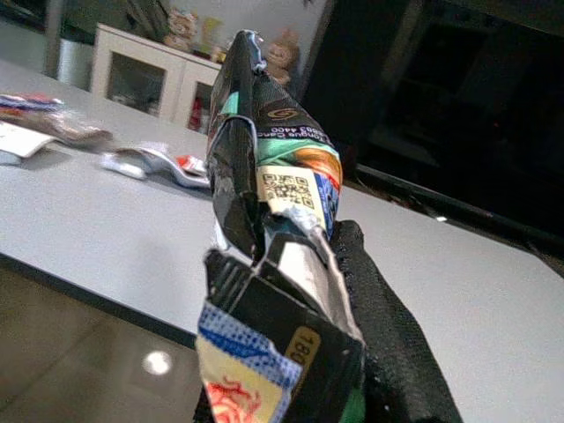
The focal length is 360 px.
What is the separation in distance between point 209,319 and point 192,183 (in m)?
0.51

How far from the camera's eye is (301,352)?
6.7 centimetres

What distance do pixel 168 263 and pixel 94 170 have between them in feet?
0.81

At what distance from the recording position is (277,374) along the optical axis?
0.07 m

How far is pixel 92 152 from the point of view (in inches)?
23.22

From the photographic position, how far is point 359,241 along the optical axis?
8.9 centimetres

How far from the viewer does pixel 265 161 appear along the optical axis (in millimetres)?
88

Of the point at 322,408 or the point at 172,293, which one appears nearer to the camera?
the point at 322,408

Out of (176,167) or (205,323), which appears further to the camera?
(176,167)

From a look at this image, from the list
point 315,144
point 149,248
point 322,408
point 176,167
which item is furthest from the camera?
point 176,167

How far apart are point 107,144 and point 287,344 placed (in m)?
0.63

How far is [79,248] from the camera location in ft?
1.14

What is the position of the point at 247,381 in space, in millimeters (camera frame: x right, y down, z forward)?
(-6, 33, 65)

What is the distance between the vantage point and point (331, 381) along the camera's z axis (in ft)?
0.22

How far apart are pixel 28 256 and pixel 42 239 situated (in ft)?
0.10

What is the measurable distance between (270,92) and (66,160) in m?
0.51

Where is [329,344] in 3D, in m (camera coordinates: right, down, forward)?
(0.010, 0.027, 0.067)

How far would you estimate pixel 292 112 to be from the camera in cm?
11.5

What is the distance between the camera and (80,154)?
565 mm

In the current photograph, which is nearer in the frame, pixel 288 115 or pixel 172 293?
pixel 288 115

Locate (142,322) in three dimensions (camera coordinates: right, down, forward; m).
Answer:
(-0.116, 0.101, 0.301)

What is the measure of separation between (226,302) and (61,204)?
420mm

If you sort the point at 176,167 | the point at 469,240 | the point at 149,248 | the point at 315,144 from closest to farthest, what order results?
the point at 315,144
the point at 149,248
the point at 176,167
the point at 469,240
